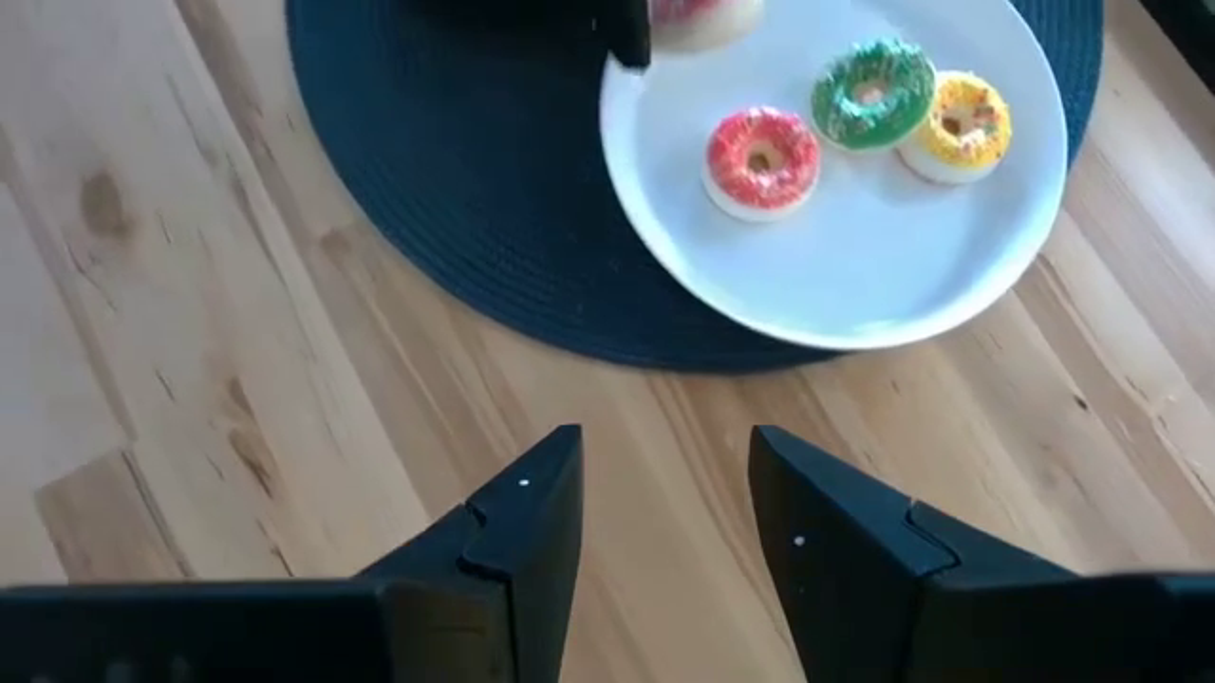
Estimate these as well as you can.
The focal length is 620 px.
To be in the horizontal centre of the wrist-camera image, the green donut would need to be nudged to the left.
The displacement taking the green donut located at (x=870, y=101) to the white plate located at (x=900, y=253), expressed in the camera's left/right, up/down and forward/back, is 0.018 meters right, 0.060 meters down and 0.013 meters forward.
